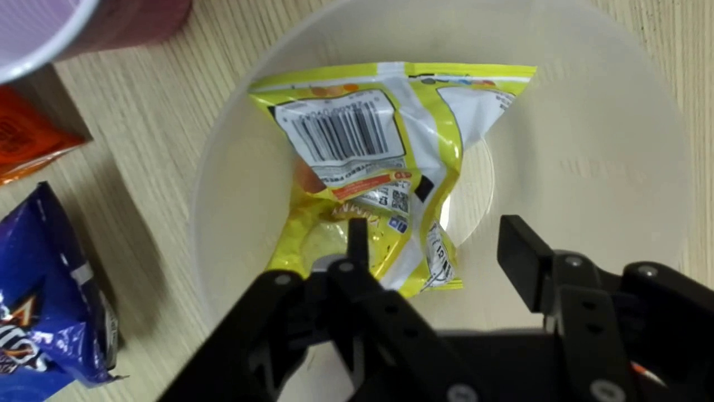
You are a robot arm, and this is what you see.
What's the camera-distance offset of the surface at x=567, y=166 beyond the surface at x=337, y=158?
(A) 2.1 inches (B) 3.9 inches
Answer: A
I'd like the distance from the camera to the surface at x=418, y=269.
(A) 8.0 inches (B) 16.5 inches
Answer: A
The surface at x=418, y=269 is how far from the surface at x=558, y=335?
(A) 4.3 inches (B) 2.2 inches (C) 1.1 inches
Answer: A
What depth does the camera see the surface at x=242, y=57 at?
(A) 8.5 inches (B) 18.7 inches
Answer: A
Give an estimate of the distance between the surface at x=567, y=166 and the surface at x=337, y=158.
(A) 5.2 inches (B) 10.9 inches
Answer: A
